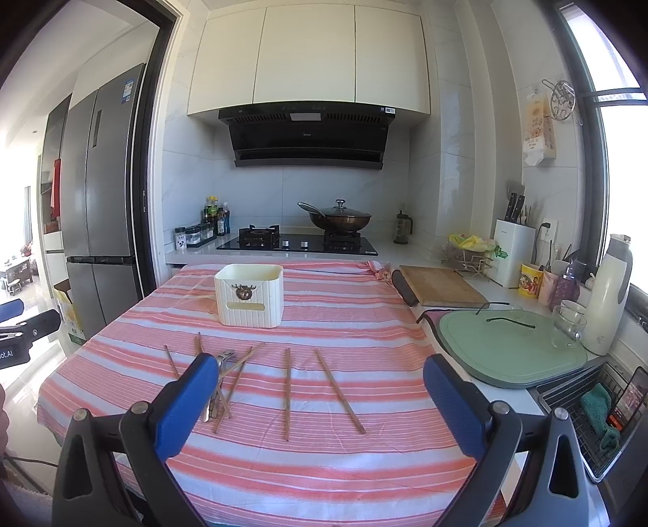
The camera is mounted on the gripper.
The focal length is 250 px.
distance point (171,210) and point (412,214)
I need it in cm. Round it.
132

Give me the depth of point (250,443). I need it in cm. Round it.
29

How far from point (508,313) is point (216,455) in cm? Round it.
71

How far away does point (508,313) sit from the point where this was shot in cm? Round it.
52

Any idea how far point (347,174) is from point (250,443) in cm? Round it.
148

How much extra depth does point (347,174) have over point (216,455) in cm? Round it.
119

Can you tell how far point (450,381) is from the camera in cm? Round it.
8

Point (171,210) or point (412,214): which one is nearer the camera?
point (171,210)

